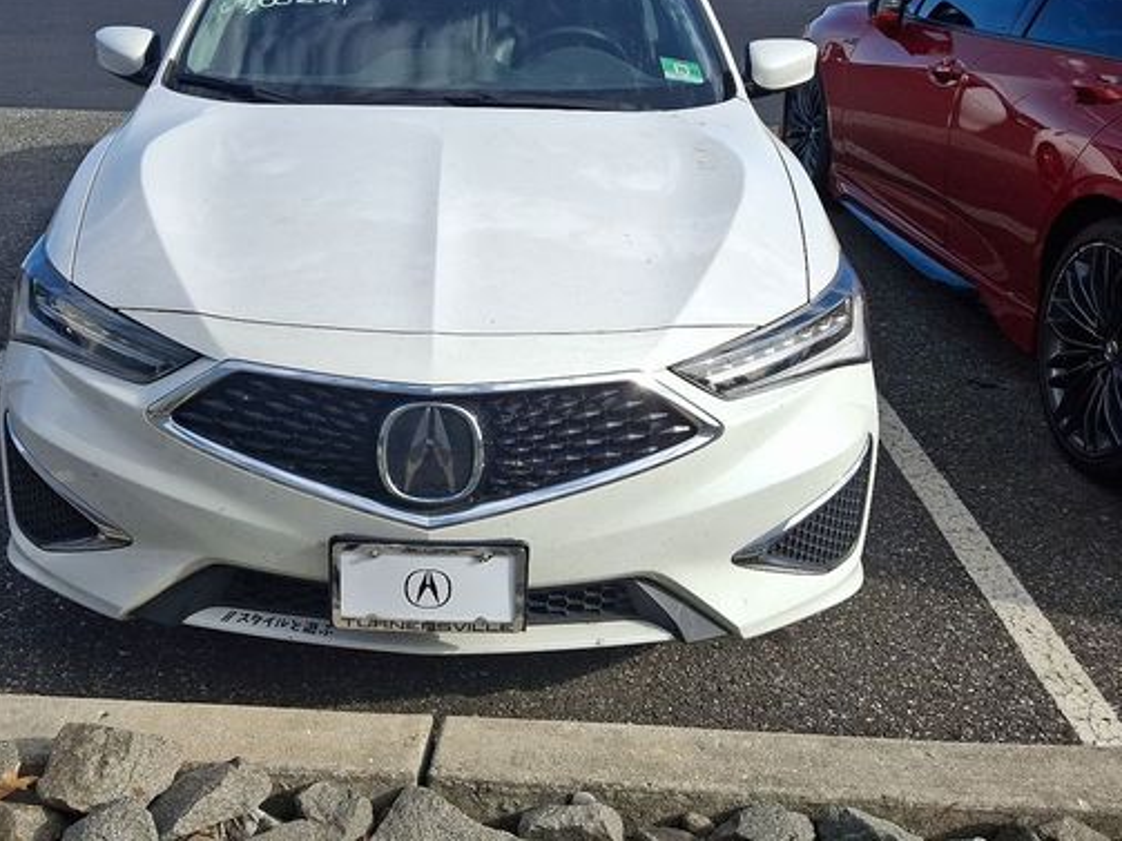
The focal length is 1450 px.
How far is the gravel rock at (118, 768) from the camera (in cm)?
269.1
